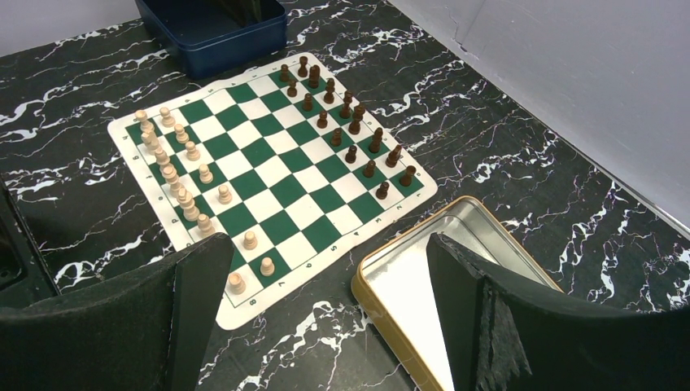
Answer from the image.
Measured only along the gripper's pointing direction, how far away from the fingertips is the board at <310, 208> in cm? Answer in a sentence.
The approach depth from the fingertips to the board at <310, 208> is about 20.1 cm.
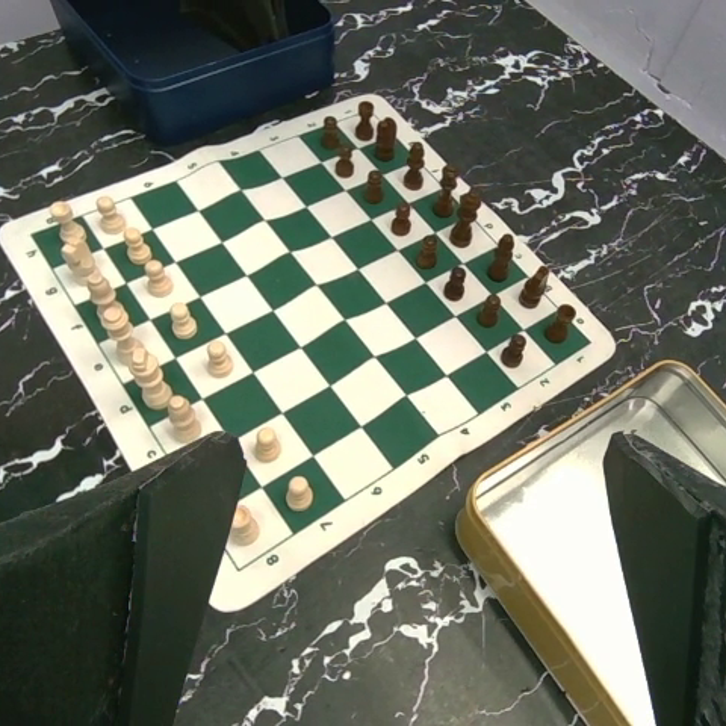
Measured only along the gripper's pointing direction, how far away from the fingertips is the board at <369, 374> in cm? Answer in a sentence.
The approach depth from the fingertips to the board at <369, 374> is about 20.9 cm.
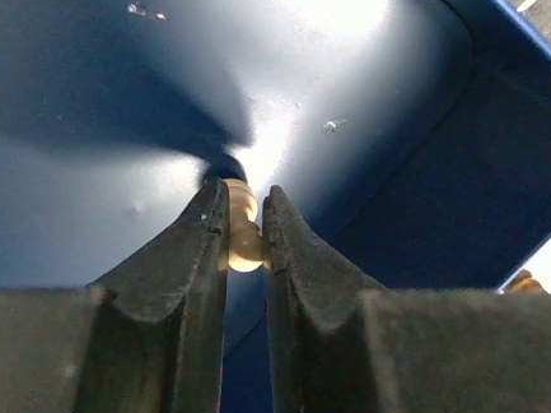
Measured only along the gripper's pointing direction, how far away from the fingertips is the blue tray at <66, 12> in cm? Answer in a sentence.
The approach depth from the fingertips to the blue tray at <66, 12> is about 2.6 cm.
